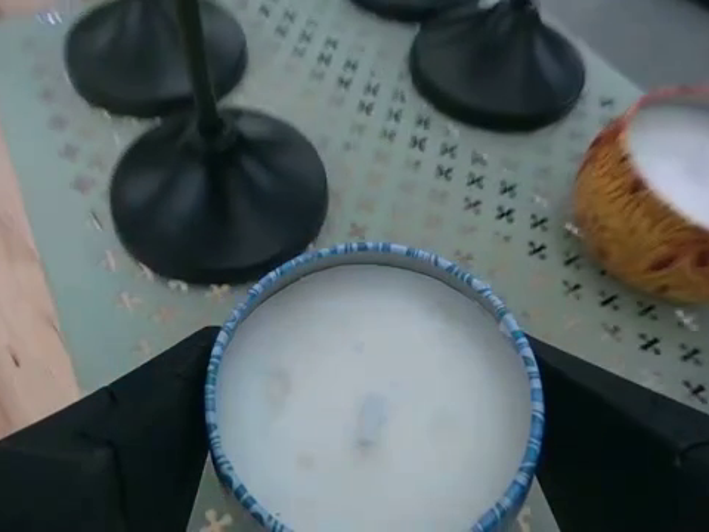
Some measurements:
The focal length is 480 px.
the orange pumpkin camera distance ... No orange pumpkin in this image.
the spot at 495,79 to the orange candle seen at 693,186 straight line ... 7.3 cm.
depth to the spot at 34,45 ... 17.9 cm.
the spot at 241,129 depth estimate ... 14.9 cm.
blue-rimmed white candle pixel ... 372,387
